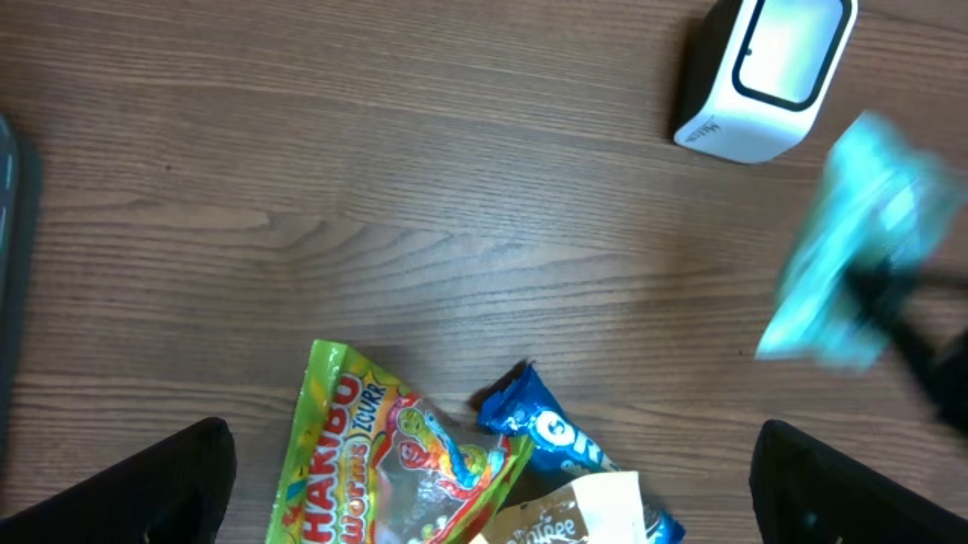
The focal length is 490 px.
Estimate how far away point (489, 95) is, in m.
0.387
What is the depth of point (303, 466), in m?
0.336
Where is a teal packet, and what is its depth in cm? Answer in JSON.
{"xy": [888, 201], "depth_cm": 25.0}
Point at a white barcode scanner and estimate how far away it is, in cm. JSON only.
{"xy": [767, 46], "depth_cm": 34.9}
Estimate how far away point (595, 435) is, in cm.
39.2
